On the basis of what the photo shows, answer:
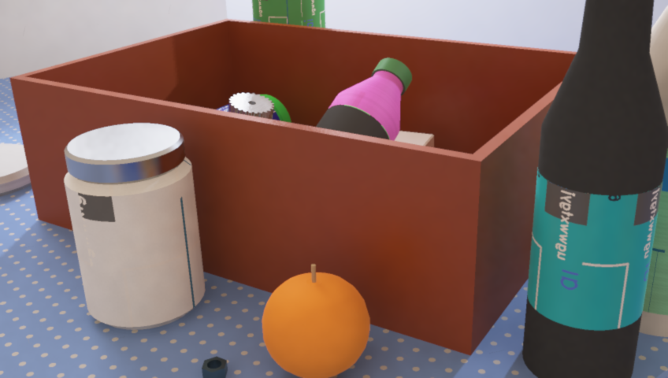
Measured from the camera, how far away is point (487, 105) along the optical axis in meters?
0.648

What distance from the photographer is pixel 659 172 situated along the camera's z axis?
35.9cm

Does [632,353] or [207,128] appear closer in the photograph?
[632,353]

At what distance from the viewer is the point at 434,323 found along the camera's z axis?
440mm

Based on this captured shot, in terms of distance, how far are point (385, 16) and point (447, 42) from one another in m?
2.244

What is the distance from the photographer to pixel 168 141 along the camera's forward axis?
1.472 ft

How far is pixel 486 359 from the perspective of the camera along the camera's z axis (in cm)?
43.0

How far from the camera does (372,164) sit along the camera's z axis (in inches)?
16.66

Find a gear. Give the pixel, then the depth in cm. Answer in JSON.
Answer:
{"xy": [251, 105], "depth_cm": 65.3}

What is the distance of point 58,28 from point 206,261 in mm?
699

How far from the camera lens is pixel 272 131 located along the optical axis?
1.489ft

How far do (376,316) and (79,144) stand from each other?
0.206 metres

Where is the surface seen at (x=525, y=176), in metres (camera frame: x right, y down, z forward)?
(0.117, -0.008, 0.461)

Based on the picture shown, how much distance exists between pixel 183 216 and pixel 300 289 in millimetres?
97

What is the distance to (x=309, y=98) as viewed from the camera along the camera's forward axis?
74.6 centimetres

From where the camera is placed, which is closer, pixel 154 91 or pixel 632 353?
pixel 632 353

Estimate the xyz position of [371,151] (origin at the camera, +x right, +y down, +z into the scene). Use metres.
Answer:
(0.021, -0.021, 0.421)
